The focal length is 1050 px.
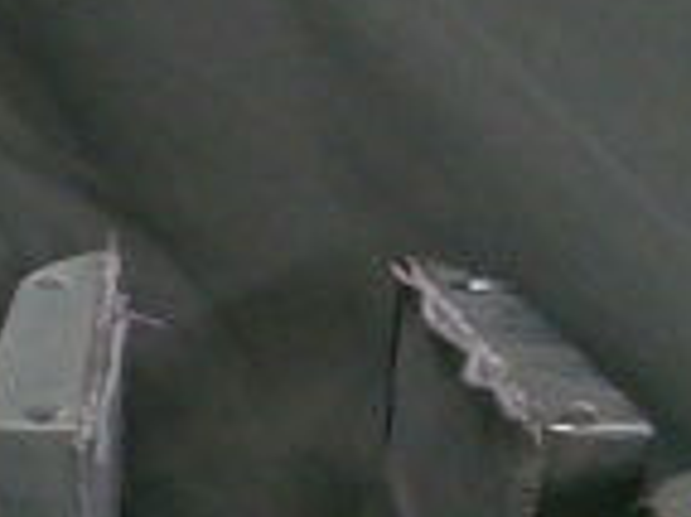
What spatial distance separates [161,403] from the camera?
0.125 meters

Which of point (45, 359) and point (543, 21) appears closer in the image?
point (45, 359)

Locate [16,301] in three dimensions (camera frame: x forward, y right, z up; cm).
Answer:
(9.0, -2.9, -0.4)

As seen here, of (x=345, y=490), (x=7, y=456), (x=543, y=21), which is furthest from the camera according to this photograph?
(x=543, y=21)

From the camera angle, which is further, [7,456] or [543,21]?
[543,21]

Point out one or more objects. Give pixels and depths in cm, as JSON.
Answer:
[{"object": "cloth", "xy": [480, 60], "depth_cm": 17.0}]

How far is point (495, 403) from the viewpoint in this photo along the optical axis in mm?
82

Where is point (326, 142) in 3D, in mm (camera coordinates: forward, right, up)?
(152, -3, 16)

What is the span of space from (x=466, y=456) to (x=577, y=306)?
7.2 cm

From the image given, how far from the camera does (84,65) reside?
0.139 meters

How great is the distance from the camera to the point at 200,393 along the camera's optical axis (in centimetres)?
12.7

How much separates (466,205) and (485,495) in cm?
7.7

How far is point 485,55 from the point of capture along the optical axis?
6.75 inches

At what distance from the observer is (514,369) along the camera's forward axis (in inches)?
3.31

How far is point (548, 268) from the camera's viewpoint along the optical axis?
156 millimetres

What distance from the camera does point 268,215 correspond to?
0.142m

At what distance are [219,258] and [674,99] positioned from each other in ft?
0.290

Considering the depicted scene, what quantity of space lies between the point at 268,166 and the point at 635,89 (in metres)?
0.071
